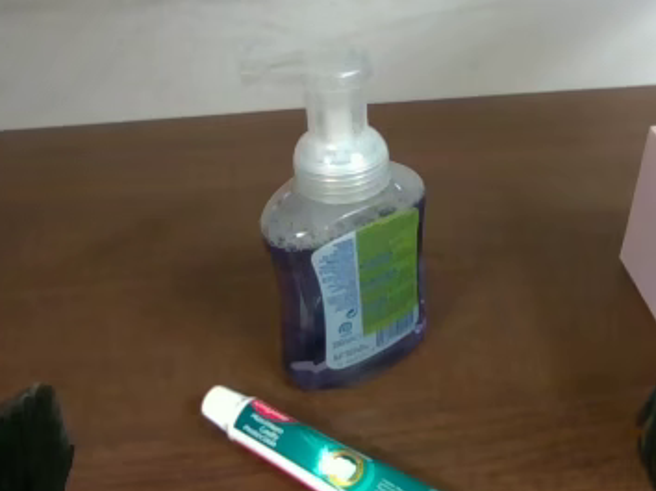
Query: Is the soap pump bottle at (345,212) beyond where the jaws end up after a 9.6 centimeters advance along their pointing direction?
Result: yes
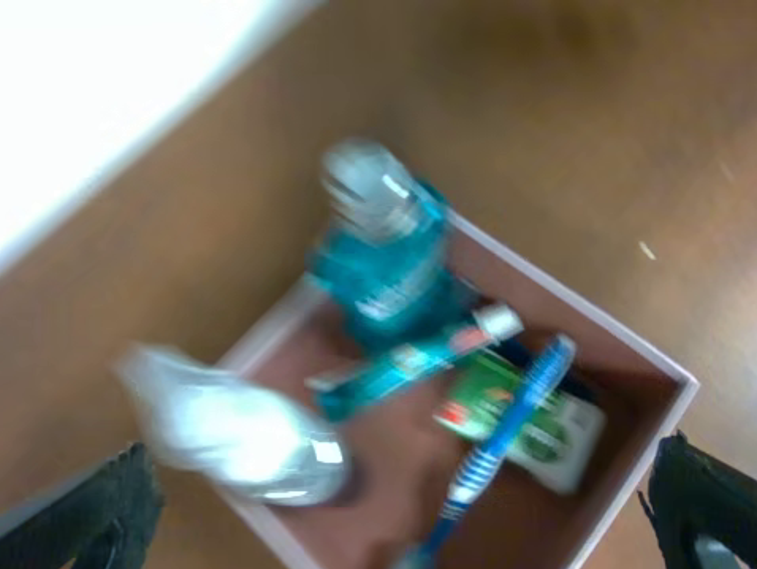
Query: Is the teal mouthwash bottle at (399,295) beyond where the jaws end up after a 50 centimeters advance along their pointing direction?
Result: no
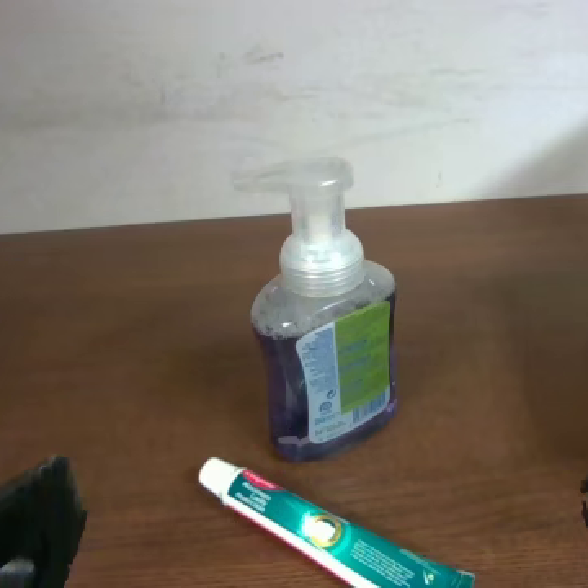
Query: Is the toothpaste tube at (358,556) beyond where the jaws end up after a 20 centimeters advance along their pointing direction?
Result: no
